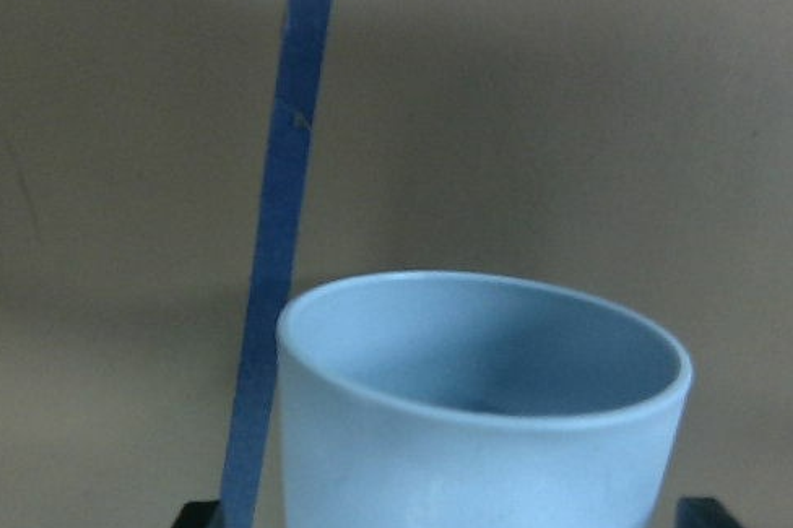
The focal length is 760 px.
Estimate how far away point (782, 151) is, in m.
0.177
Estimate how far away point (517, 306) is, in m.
0.182
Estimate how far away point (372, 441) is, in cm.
12.6
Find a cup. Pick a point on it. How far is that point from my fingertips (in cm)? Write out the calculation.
Where the fingertips would meet: pixel (446, 519), depth ≈ 15.9 cm
Cup: pixel (481, 423), depth ≈ 12.3 cm
Forward = object depth − fingertip depth = 12.3 − 15.9 = -3.6 cm
Right of the fingertips ≈ 0.3 cm
Down from the fingertips ≈ -2.4 cm
Straight-line distance = √(forward² + right² + down²) = √((-3.6)² + 0.3² + (-2.4)²) = 4.3 cm
